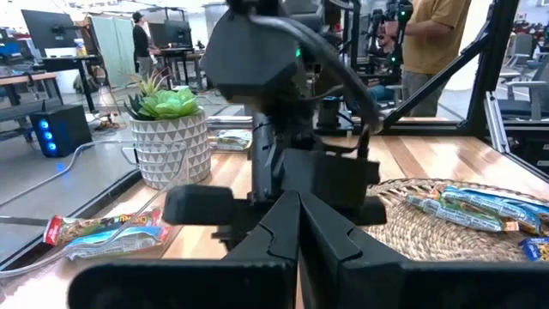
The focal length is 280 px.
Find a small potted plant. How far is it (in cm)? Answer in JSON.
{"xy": [165, 111], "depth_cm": 45.0}
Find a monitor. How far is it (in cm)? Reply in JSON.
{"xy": [52, 29], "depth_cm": 364.2}
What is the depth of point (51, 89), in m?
3.475
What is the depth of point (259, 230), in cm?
7.1
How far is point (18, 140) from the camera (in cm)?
381.0
